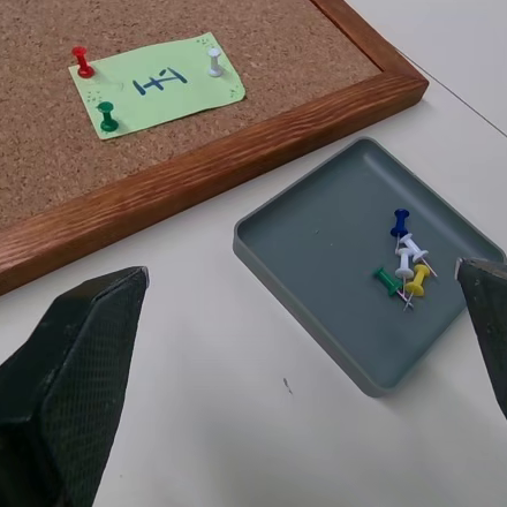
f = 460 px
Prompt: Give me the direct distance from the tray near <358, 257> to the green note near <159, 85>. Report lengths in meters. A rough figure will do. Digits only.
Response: 0.13

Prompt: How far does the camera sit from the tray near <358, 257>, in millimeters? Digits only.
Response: 201

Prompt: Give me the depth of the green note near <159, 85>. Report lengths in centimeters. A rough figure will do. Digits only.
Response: 22

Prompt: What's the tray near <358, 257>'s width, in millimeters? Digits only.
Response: 90

